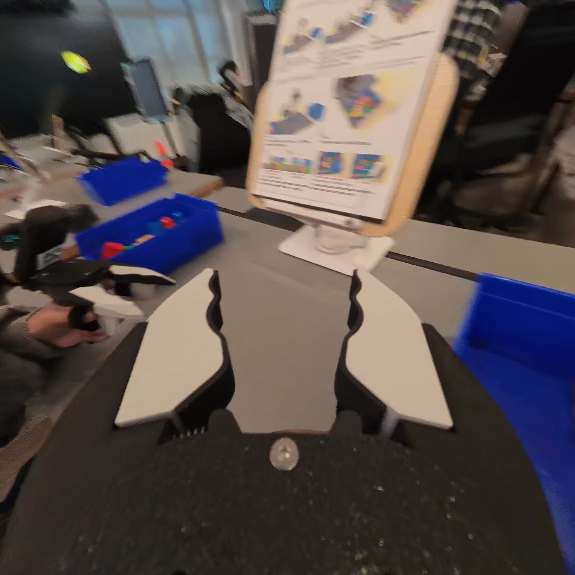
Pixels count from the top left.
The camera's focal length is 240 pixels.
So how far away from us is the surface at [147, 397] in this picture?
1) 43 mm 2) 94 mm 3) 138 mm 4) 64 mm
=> 4)
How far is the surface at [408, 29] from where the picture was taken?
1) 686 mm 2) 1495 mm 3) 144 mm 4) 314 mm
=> 4)
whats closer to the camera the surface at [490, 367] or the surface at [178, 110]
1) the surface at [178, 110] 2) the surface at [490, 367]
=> 2)
